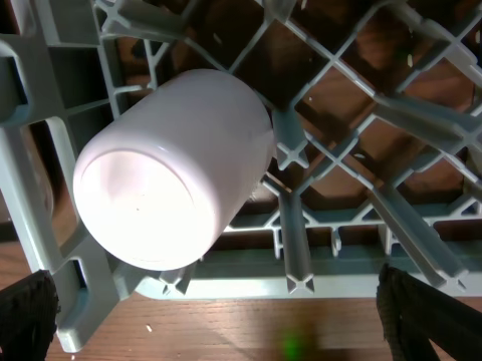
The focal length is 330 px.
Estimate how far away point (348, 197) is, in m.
0.21
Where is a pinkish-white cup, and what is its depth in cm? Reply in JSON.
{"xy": [173, 164], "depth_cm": 10.1}
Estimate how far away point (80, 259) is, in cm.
15.6
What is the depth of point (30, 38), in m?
0.14
